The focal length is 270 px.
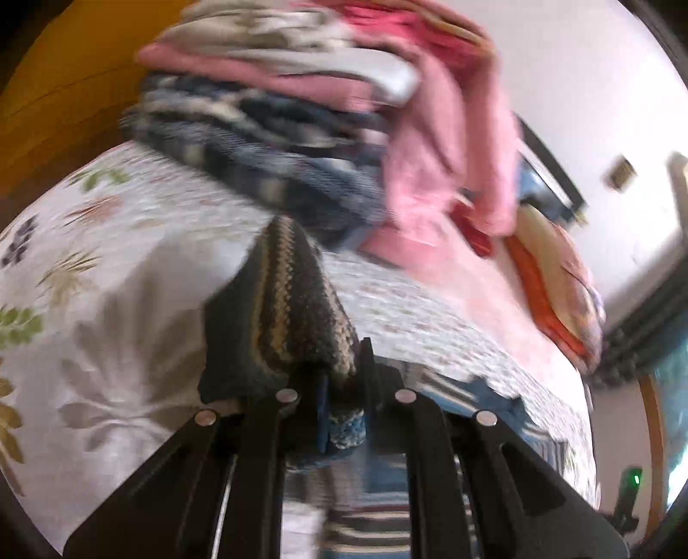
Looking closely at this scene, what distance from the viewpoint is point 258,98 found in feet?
0.896

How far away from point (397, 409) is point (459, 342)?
0.390 m

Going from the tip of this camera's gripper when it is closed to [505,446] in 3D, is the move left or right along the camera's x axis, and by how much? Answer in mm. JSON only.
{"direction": "right", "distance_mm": 43}

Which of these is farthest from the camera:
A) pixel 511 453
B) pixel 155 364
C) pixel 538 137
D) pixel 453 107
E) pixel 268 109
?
pixel 538 137

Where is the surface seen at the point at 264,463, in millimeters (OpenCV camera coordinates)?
(-19, 42, 48)

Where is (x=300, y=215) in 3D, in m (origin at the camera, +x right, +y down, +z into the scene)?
(-0.059, -0.088, 0.339)

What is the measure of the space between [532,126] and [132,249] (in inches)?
71.61

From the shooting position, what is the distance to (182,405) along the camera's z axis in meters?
0.169

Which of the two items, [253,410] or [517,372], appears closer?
[253,410]

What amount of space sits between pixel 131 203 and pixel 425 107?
0.475 m

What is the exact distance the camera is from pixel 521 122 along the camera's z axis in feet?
3.515

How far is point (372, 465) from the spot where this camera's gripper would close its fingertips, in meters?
0.164

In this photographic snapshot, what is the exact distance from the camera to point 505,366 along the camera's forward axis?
0.458m

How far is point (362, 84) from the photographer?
0.877 ft

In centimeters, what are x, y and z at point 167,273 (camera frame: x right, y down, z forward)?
(-18.6, -0.9, 23.3)

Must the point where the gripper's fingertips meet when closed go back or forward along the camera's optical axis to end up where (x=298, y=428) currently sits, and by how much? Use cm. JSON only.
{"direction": "back", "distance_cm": 6.6}

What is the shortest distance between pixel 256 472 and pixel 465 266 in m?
0.685

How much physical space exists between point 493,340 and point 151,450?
594 mm

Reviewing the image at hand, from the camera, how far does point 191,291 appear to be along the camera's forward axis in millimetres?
237

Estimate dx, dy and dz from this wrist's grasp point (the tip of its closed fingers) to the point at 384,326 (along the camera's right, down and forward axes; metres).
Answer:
(0.052, 0.024, 0.217)

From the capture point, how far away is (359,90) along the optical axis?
0.886 ft

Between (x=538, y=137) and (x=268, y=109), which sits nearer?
(x=268, y=109)

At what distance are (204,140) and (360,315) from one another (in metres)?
0.331

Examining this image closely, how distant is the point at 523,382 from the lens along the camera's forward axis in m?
0.463

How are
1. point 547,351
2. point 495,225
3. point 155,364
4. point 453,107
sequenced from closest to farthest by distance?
point 155,364
point 453,107
point 495,225
point 547,351

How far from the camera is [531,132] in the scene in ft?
3.583
